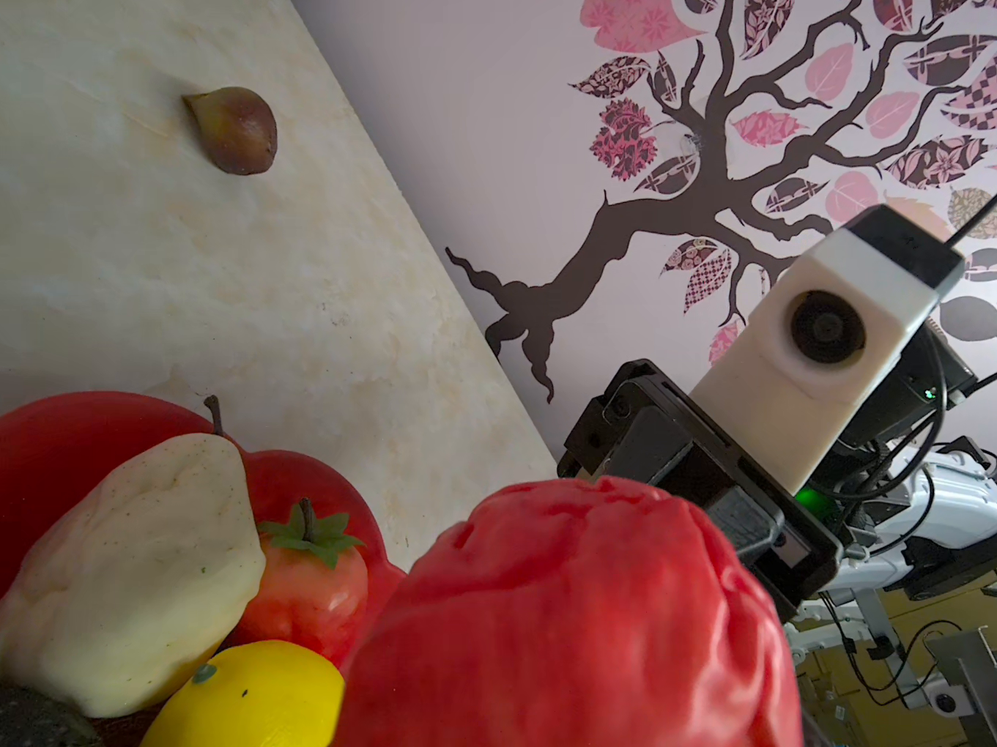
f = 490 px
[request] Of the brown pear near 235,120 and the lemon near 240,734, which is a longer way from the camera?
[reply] The more distant is the brown pear.
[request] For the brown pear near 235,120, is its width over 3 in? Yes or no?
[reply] No.
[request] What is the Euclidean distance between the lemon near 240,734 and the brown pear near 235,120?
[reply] Close to 35.5 cm.
